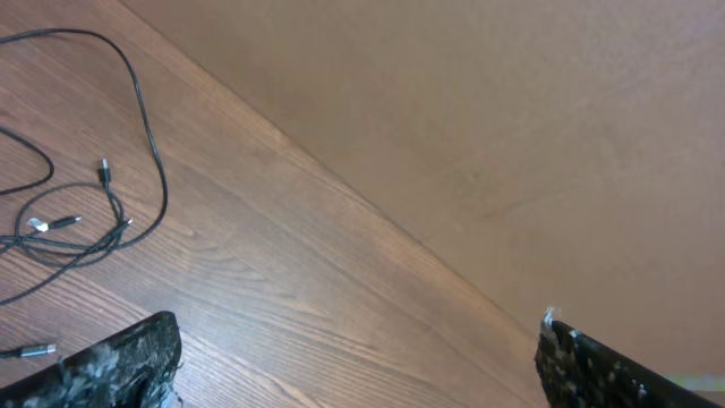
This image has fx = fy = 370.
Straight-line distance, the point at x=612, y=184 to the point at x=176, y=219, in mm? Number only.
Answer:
652
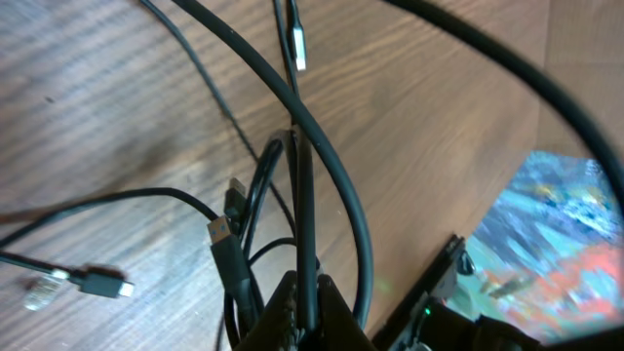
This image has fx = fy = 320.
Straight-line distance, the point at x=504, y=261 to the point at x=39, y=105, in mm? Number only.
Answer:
1251
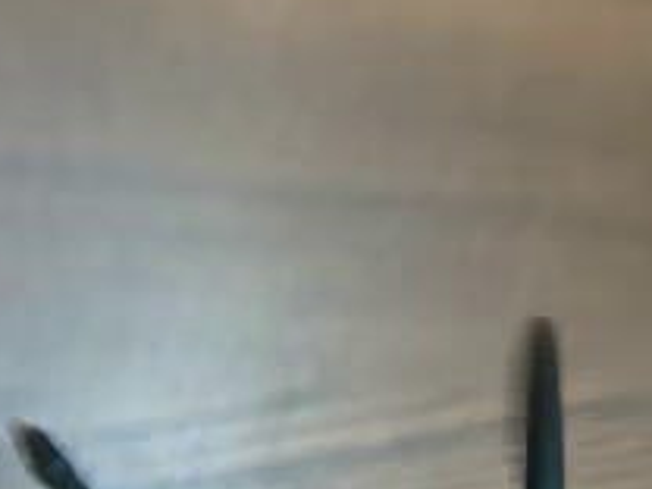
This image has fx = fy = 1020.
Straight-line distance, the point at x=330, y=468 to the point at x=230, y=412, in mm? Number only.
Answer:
47
